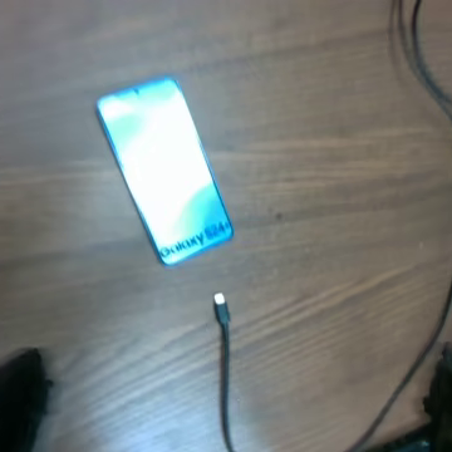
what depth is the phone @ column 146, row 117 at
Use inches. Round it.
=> 14
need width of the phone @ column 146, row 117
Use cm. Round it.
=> 8
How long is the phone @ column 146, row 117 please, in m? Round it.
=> 0.16
